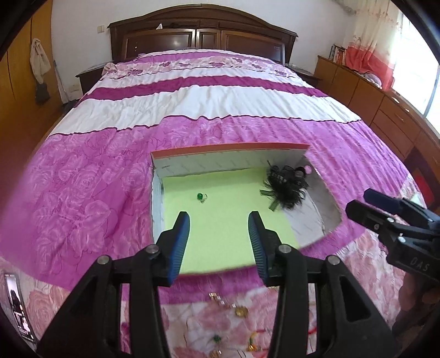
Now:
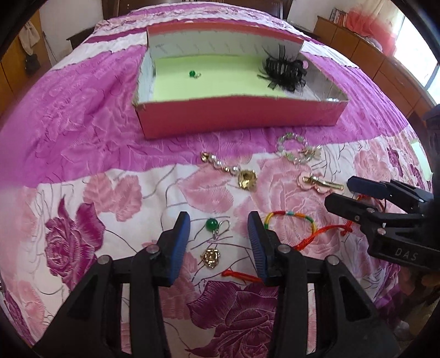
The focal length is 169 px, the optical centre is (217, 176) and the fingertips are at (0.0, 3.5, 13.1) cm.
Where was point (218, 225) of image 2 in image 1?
[220, 338]
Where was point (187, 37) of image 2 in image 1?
[192, 159]
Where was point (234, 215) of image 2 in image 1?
[231, 333]
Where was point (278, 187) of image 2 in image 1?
[263, 314]
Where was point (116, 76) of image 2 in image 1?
[126, 192]
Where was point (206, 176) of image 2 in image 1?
[213, 310]
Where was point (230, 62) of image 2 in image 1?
[235, 177]
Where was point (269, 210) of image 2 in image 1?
[254, 329]
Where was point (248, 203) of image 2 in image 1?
[241, 326]
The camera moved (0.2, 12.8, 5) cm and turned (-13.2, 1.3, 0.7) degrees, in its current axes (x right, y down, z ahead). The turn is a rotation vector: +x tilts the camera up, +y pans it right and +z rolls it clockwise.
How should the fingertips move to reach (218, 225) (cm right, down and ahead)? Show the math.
In image 1: (220, 338)
Lens distortion: too large to triangulate
Estimated depth: about 12.9 cm
Right of the camera: about 0.1 cm
Down from the camera: about 3.9 cm
From the fingertips = (right, down, depth) - fingertips = (0.1, 3.9, 12.9) - (0.0, 3.5, 13.1) = (0.1, 0.4, -0.2) cm
Would closing now pinch that exact spot? yes
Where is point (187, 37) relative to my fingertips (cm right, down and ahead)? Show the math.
In image 1: (192, 159)
Lens distortion: too large to triangulate
Estimated depth: about 19.1 cm
Right of the camera: about -4.6 cm
Down from the camera: about -21.0 cm
From the fingertips = (right, down, depth) - fingertips = (-4.6, -21.0, 19.1) - (0.0, 3.5, 13.1) = (-4.6, -24.5, 6.0) cm
Would closing now pinch that exact spot? no
